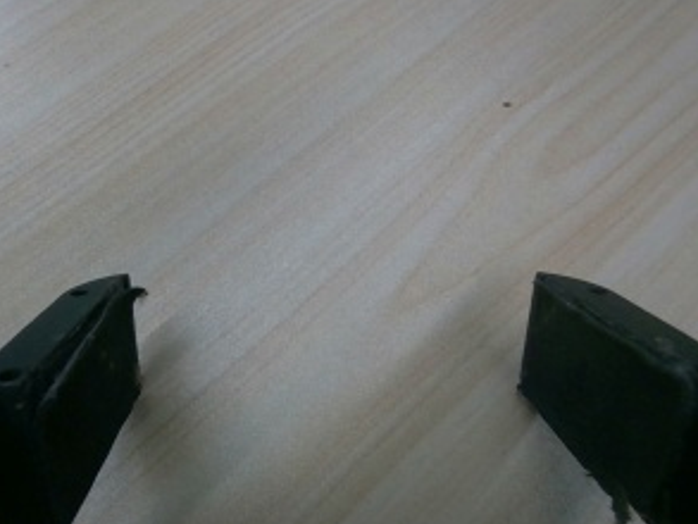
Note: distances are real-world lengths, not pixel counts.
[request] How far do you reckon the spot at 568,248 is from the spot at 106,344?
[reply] 3.9 inches
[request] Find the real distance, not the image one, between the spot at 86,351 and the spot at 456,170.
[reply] 3.7 inches
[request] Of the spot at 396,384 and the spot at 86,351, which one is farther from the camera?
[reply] The spot at 396,384
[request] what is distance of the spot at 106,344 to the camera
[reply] 2.9 inches
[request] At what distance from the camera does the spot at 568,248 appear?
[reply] 4.8 inches
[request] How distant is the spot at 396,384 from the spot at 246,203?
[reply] 2.1 inches
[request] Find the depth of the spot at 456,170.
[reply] 5.1 inches
